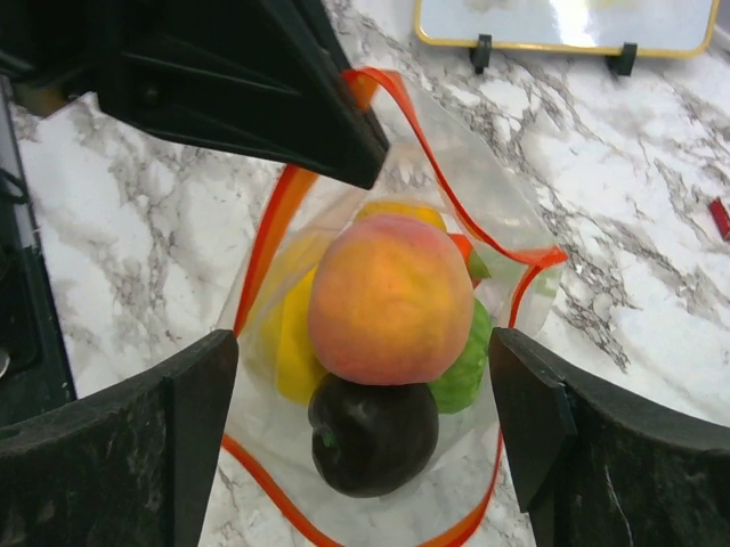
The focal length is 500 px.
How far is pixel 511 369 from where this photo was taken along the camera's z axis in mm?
123

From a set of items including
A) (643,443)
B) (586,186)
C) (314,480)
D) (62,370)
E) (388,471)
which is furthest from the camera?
(586,186)

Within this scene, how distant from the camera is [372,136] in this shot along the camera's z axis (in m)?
0.16

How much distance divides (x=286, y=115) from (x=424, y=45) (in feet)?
1.44

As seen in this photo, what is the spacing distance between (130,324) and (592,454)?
387 millimetres

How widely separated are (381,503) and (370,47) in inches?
17.63

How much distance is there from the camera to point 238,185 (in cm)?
45.4

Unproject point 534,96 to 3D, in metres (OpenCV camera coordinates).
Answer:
(0.174, -0.181, 0.497)

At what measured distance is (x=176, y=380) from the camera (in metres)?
0.10

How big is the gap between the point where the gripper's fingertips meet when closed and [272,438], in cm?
22.6

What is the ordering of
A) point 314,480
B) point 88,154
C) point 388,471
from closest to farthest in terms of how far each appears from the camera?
1. point 388,471
2. point 314,480
3. point 88,154

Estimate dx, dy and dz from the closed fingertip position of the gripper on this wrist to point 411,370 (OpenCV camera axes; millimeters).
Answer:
(18, 19, 45)

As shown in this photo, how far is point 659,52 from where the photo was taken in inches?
19.12

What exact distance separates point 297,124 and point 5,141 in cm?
47.0

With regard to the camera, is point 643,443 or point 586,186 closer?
point 643,443

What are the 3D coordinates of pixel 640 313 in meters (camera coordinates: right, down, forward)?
(0.223, 0.033, 0.387)

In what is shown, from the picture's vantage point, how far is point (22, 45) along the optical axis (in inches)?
5.16

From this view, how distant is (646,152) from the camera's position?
1.516 ft

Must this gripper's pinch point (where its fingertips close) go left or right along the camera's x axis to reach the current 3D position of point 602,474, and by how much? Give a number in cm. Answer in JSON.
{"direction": "right", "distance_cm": 3.6}

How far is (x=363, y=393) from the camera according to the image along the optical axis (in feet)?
0.68

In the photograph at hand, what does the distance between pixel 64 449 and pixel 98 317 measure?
371 mm

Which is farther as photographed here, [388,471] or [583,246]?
[583,246]

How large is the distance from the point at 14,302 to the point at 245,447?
0.23 meters

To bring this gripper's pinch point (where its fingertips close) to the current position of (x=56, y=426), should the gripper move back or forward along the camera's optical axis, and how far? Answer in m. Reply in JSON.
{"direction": "back", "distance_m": 0.071}

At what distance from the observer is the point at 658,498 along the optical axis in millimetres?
58

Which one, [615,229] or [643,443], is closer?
[643,443]

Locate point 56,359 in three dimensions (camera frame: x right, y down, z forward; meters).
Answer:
(-0.234, 0.066, 0.383)
